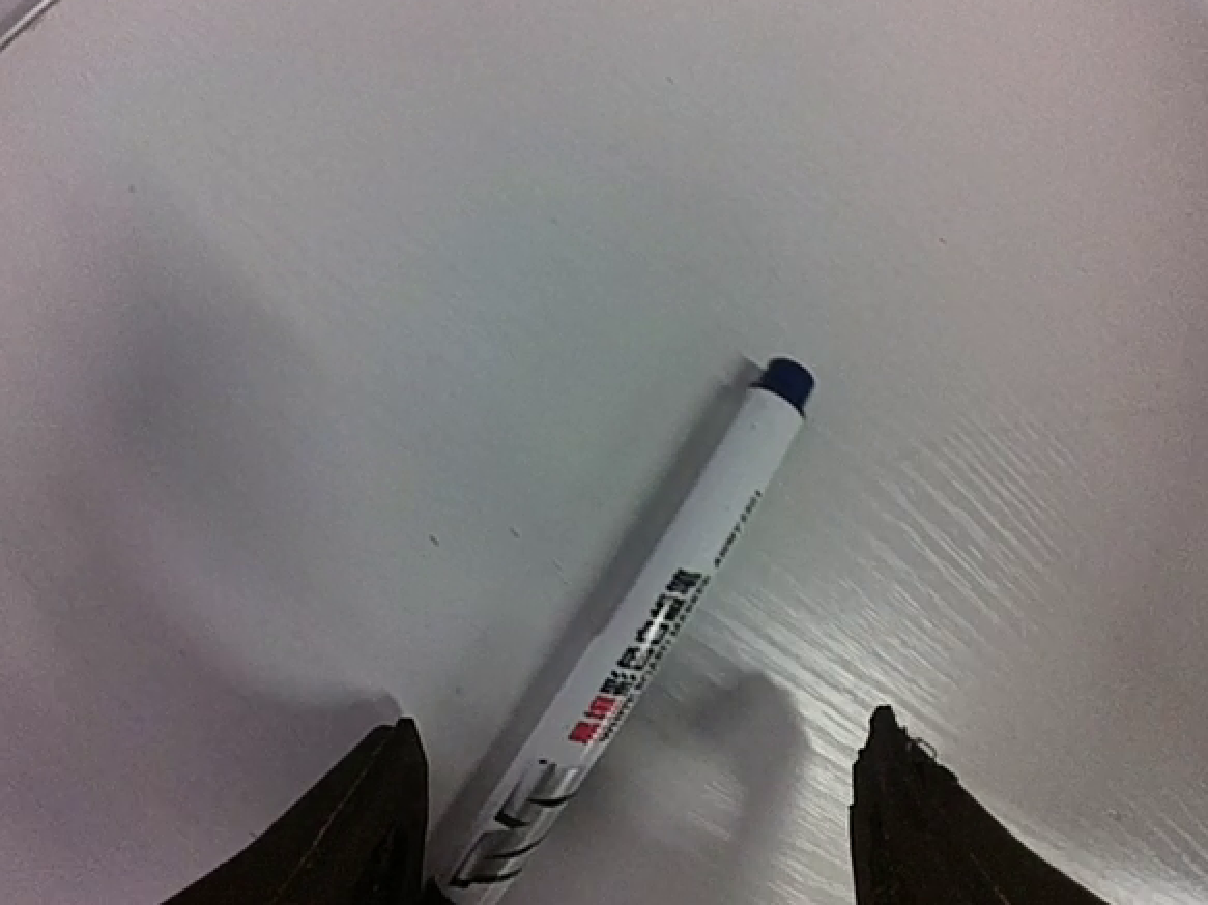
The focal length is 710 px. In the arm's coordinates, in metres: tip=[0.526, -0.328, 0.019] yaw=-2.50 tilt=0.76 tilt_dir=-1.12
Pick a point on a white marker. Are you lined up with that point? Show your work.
White marker: at (614, 669)
Going straight down, the gripper lands at: (639, 750)
Offset right in the picture: about -0.005 m
Offset up in the picture: about 0.014 m
Picture right, in the arm's axes = (cos(yaw), sin(yaw)) = (cos(-2.50), sin(-2.50)) = (-0.801, -0.598)
Picture up, in the arm's axes = (-sin(yaw), cos(yaw)) = (0.598, -0.801)
Move = offset right * picture right + offset up * picture up = -0.005 * (-0.801, -0.598) + 0.014 * (0.598, -0.801) = (0.012, -0.008) m
Target = tip + move = (0.526, -0.328) + (0.012, -0.008) = (0.538, -0.336) m
Distance to move = sqrt(0.012^2 + (-0.008)^2) = 0.014 m
Lined up (within 0.02 m)? 0.014 < 0.02, so yes
